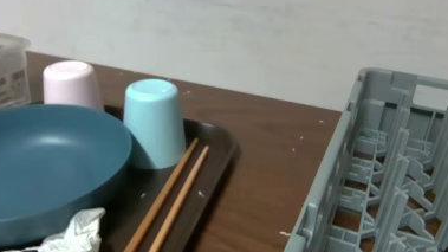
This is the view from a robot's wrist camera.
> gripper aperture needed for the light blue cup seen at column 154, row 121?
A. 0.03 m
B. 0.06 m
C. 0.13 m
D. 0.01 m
B
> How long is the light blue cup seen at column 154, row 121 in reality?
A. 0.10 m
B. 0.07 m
A
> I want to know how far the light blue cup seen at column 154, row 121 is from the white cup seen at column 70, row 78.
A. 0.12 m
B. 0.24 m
A
